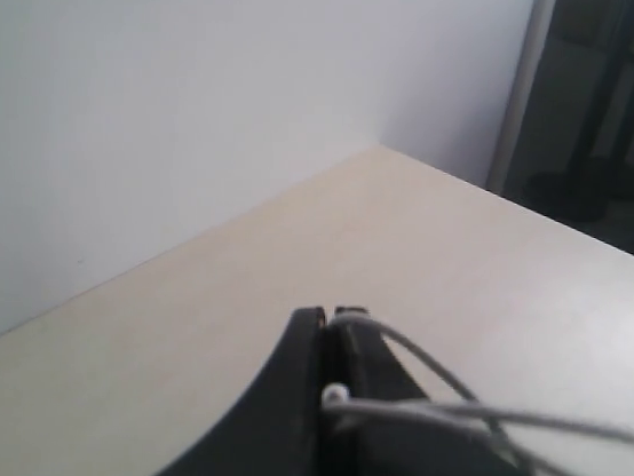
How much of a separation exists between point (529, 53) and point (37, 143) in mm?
1102

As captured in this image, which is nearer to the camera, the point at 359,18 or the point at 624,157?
the point at 359,18

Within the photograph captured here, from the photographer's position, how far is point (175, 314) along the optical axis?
61.9cm

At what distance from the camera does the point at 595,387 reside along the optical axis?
576 mm

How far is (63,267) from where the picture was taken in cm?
59.7

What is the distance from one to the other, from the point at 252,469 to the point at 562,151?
109.69 inches

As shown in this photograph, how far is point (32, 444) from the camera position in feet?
1.611

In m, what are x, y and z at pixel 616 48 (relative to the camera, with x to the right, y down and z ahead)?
(1.046, -0.662, 1.935)

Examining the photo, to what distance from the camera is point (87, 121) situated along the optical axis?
537mm

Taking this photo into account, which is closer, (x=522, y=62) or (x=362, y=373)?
(x=362, y=373)

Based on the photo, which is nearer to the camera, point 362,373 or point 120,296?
point 362,373

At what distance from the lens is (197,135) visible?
64.8 cm

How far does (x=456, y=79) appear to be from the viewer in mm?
1079

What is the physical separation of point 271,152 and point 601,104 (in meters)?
1.720

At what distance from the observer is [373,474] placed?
6.4 cm

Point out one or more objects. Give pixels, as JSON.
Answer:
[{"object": "dark doorway", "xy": [623, 87]}, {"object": "cable", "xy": [427, 359]}]

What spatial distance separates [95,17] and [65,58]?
4.5 centimetres

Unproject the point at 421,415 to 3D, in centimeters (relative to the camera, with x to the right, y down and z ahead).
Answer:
(1.4, 2.4, 7.8)
